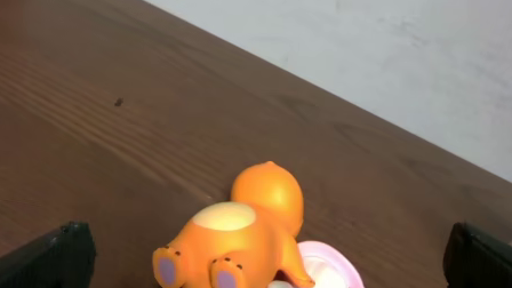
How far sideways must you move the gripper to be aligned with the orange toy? Left: 1.7 cm
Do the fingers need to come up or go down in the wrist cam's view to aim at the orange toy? Down
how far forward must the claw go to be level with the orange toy 8.6 cm
